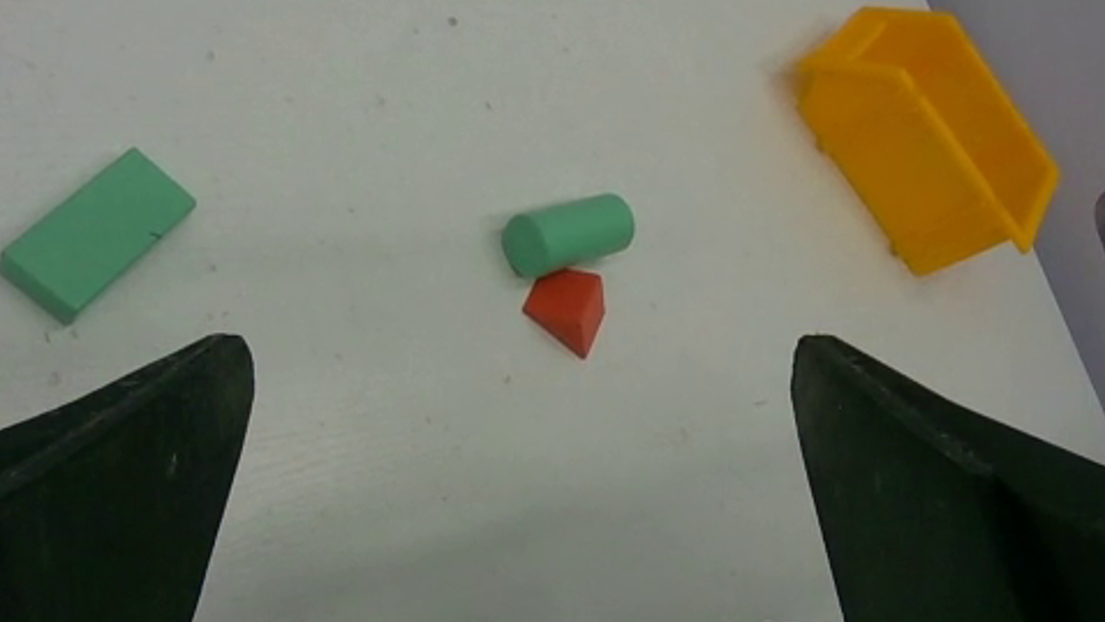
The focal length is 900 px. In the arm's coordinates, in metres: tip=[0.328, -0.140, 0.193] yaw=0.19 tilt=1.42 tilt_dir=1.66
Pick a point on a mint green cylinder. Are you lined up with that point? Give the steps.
Mint green cylinder: pixel (544, 241)
Where the gripper would land if lowered vertically: (191, 590)
Error right in the image ≈ 0.113 m
Error up in the image ≈ 0.153 m
Image right, in the arm's axes = (cos(yaw), sin(yaw)) = (cos(0.19), sin(0.19)) = (0.982, 0.189)
Image up, in the arm's axes = (-sin(yaw), cos(yaw)) = (-0.189, 0.982)
Move = error right × image right + error up × image up = 0.113 × (0.982, 0.189) + 0.153 × (-0.189, 0.982) = (0.082, 0.172) m
Goal = tip + move = (0.328, -0.140) + (0.082, 0.172) = (0.410, 0.032) m
Distance to move = √(0.082² + 0.172²) = 0.191 m
Lined up (within 0.02 m)? 0.191 ≥ 0.02, so no
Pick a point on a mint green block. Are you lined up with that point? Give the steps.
Mint green block: pixel (128, 206)
Where the gripper would land if lowered vertically: (191, 590)
Error right in the image ≈ -0.051 m
Error up in the image ≈ 0.116 m
Image right, in the arm's axes = (cos(yaw), sin(yaw)) = (cos(0.19), sin(0.19)) = (0.982, 0.189)
Image up, in the arm's axes = (-sin(yaw), cos(yaw)) = (-0.189, 0.982)
Move = error right × image right + error up × image up = -0.051 × (0.982, 0.189) + 0.116 × (-0.189, 0.982) = (-0.072, 0.104) m
Goal = tip + move = (0.328, -0.140) + (-0.072, 0.104) = (0.256, -0.036) m
Distance to move = √((-0.072)² + 0.104²) = 0.126 m
Lined up (within 0.02 m)? 0.126 ≥ 0.02, so no
